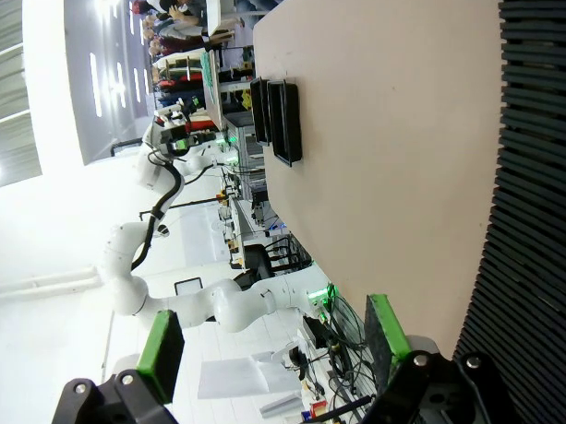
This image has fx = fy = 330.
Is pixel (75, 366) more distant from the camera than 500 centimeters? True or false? false
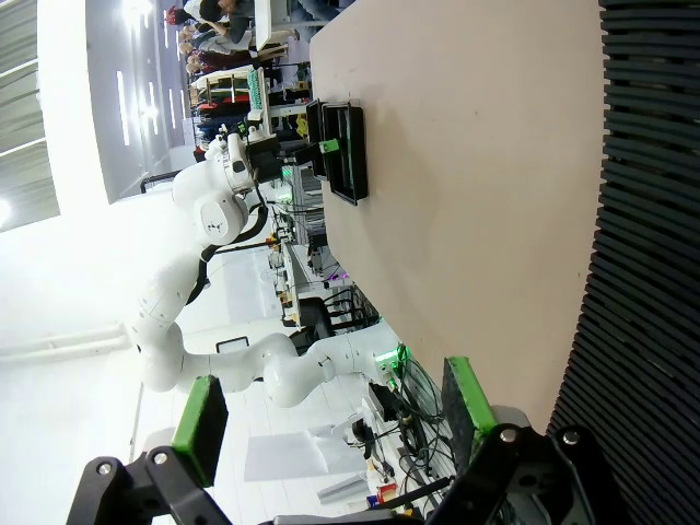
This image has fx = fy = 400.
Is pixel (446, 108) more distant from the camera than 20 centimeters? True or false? true
